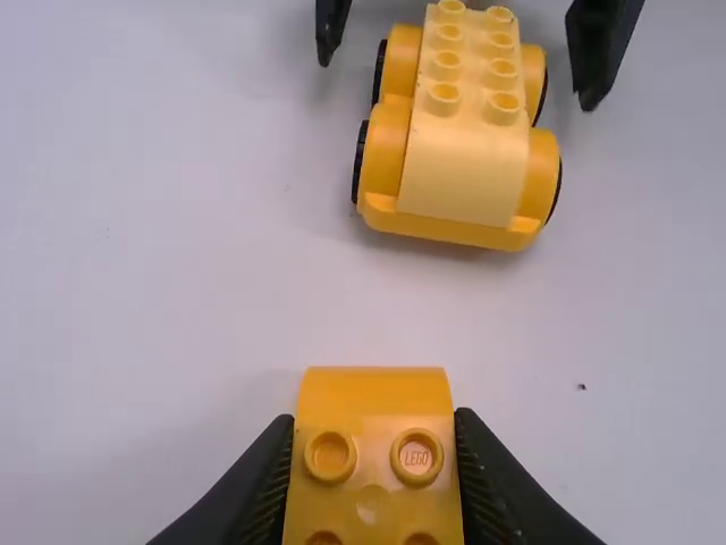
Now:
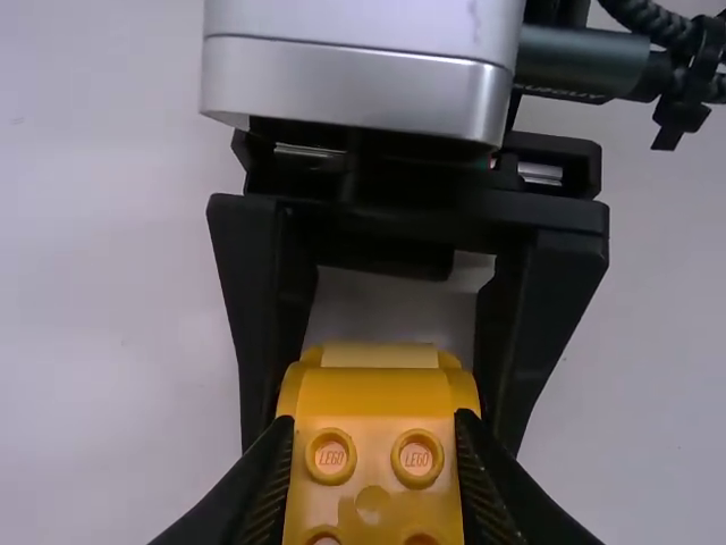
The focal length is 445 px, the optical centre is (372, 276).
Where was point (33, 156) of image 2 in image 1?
out of view
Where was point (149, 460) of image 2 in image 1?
[279, 106]
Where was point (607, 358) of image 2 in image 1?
[640, 102]
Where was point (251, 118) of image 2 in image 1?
moved
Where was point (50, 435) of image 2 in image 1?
[200, 85]
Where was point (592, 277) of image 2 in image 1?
moved
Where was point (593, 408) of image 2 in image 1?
[628, 125]
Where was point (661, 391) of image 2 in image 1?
[682, 124]
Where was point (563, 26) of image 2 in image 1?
moved
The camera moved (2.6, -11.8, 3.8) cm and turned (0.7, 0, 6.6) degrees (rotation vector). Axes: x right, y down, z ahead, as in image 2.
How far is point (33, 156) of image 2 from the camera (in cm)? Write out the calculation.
Same point in image 1: out of view, so can't triangulate
Estimated depth ≈ 21.4 cm
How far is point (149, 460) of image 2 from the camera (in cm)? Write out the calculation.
Same point in image 1: (279, 106)
Lens distortion: small
Corrected for the turn = (279, 106) rotated by (-0.7, 0, -6.6) degrees = (261, 124)
Disparity in y = 124 - 460 = -336 px
Pixels from centre = 124 - 276 = -152 px
Depth = (focal length * move down - pixels from centre * move ahead) / disparity = (445 * (-11.8) - (-152) * 3.8) / (-336) = (-5251 - (-577.6)) / (-336) = -4673.4 / (-336) = 13.9 cm
